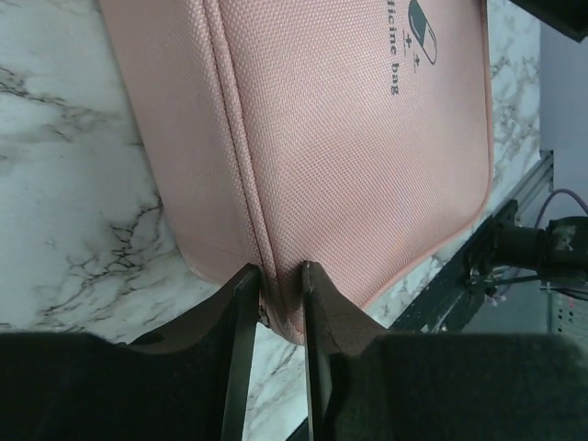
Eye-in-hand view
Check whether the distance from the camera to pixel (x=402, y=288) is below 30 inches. yes
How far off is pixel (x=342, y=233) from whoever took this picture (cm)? about 15.8 centimeters
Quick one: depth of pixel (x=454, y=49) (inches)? about 8.1 inches
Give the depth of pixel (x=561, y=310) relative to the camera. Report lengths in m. about 0.968 meters
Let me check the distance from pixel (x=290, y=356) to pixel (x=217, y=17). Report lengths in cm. about 24.3 centimeters
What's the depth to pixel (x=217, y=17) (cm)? about 11.2 centimeters
